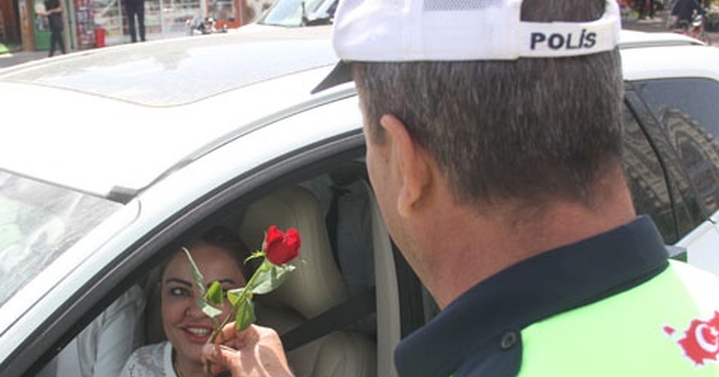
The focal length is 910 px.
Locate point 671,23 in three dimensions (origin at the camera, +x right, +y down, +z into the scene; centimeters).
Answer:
(677, -359, 1960)

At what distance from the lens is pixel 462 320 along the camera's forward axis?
0.97m

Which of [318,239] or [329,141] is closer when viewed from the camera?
[329,141]

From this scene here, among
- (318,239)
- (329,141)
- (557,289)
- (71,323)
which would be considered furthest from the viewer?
(318,239)

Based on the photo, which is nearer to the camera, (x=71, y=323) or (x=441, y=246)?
(x=441, y=246)

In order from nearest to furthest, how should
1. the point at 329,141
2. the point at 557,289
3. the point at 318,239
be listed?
1. the point at 557,289
2. the point at 329,141
3. the point at 318,239

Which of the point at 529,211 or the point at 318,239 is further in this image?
the point at 318,239

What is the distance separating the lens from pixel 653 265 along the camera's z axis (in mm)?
1000

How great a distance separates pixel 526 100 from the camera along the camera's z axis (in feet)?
3.25

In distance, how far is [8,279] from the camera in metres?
1.59

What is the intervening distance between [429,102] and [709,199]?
1720 mm

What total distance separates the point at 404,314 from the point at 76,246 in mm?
844

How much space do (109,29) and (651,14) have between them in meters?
15.4

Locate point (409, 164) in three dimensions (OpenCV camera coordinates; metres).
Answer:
(0.06, -0.03, 1.04)

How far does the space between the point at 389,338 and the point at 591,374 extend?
130cm

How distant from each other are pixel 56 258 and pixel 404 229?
69 centimetres

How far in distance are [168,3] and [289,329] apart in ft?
62.7

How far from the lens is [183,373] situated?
219 cm

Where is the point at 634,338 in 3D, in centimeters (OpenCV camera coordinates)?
(28, 15, 92)

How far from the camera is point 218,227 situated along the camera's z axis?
2231 millimetres

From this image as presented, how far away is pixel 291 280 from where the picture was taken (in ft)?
7.50

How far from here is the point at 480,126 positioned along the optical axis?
1.00 meters

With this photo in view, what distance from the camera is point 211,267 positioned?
219cm
